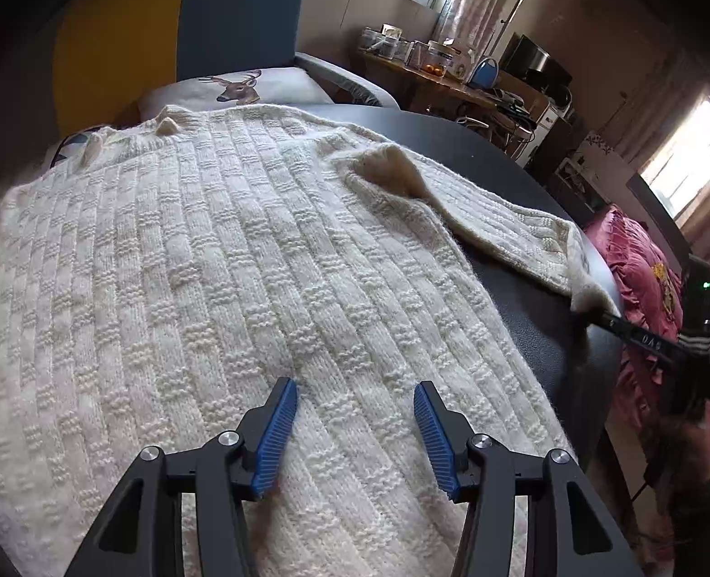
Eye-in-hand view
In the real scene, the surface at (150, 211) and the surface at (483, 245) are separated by 26.2 cm, point to point.
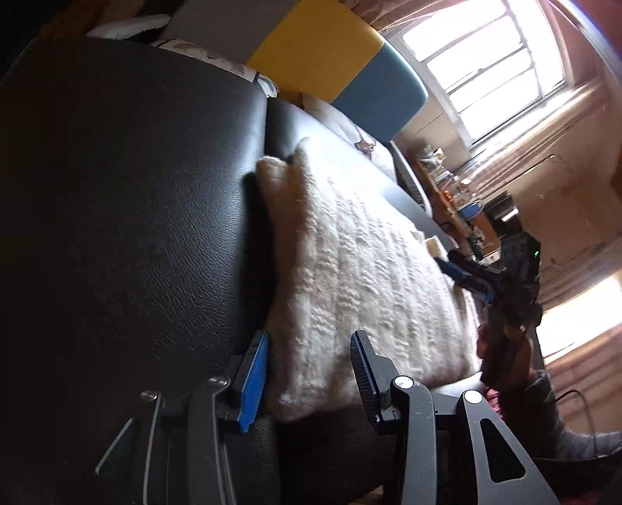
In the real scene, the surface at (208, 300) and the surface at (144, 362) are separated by 5.0 cm, point to point.
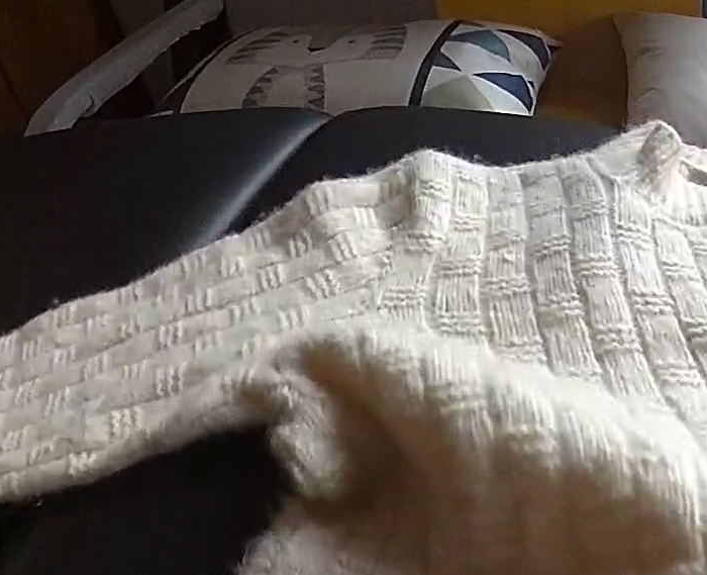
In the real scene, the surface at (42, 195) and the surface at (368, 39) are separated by 46.3 cm, point to point.
